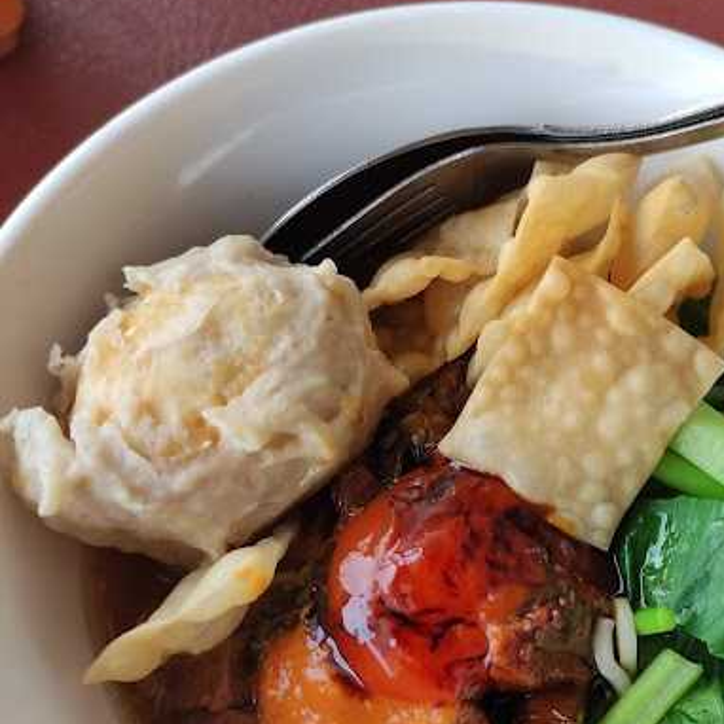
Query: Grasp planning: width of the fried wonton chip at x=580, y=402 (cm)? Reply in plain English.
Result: Best guess: 4.2 cm.
